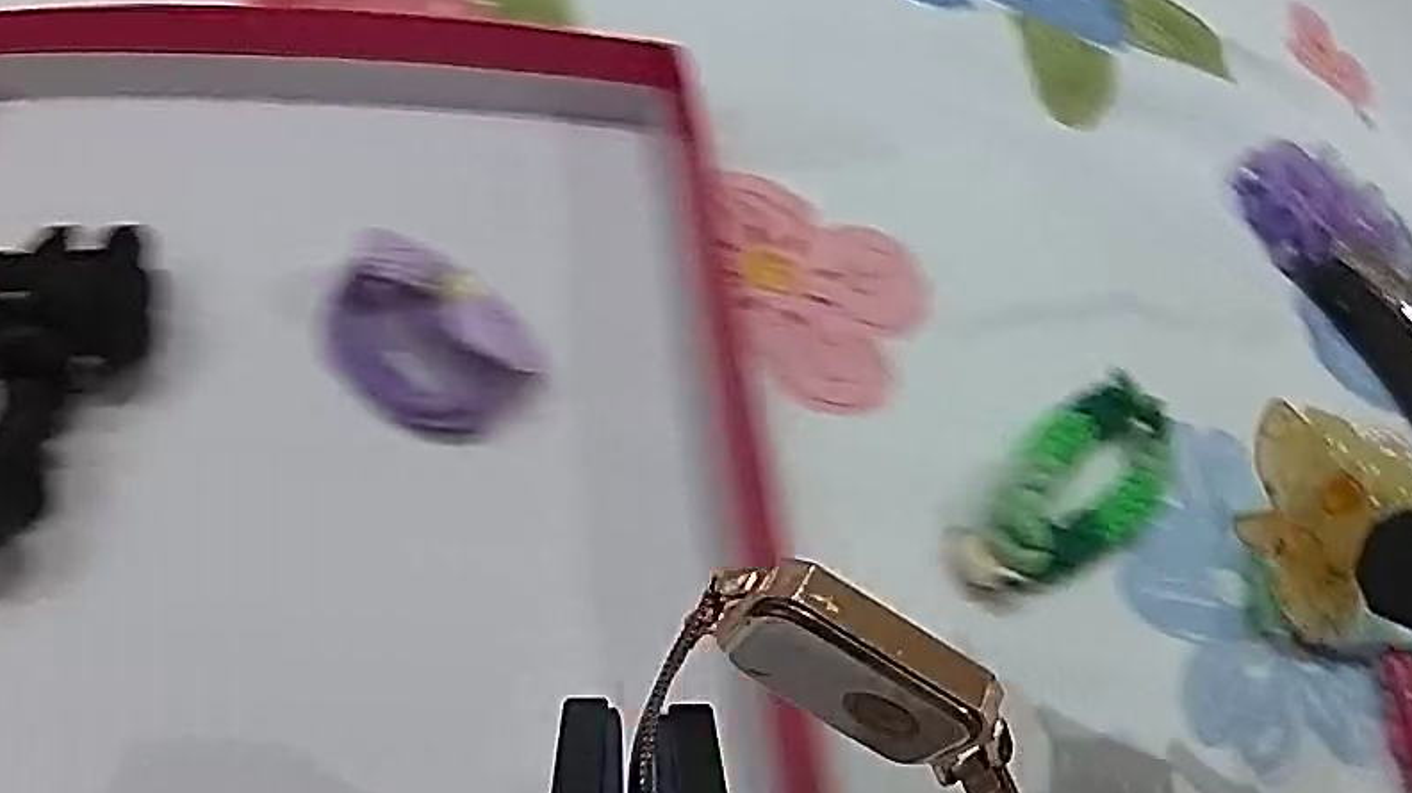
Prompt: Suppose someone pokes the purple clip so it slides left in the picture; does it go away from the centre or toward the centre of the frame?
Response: away from the centre

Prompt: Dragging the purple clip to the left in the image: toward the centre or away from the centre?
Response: away from the centre

